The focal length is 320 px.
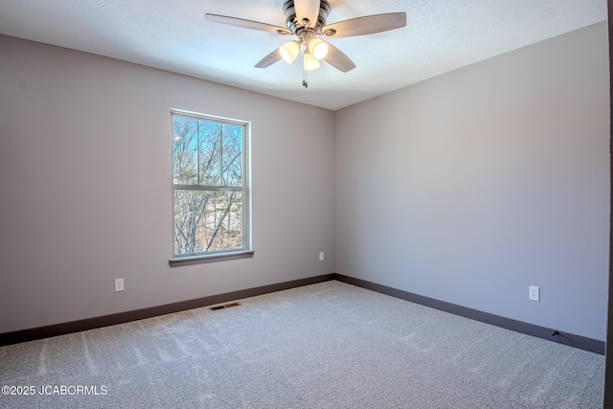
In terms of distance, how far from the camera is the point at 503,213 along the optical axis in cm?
303

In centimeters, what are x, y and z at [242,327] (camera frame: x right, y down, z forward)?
(-60, 116, 305)

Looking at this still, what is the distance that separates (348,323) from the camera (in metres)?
3.14

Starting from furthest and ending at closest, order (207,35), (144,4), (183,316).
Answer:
1. (183,316)
2. (207,35)
3. (144,4)

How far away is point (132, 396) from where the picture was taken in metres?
1.96

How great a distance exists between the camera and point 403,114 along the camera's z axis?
12.8 feet

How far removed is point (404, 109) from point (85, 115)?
336cm

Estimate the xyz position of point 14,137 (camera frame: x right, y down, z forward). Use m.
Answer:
(-2.41, -0.55, 2.66)

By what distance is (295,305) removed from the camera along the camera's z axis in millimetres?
3699

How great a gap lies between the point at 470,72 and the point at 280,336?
316 centimetres

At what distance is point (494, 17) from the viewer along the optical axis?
7.90ft

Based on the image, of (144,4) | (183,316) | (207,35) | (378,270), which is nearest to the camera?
(144,4)

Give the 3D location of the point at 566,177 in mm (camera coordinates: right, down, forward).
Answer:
(2136, -220, 2645)

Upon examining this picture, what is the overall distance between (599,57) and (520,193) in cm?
116

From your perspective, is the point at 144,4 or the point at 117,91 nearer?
the point at 144,4

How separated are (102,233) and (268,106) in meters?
2.42

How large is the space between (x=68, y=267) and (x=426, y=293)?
3.62 meters

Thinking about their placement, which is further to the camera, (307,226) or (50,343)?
(307,226)

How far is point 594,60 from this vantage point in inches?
98.0

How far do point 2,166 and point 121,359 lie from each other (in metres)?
1.84

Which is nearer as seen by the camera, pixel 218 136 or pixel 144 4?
pixel 144 4

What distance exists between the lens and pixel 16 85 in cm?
267

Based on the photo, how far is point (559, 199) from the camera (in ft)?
8.79
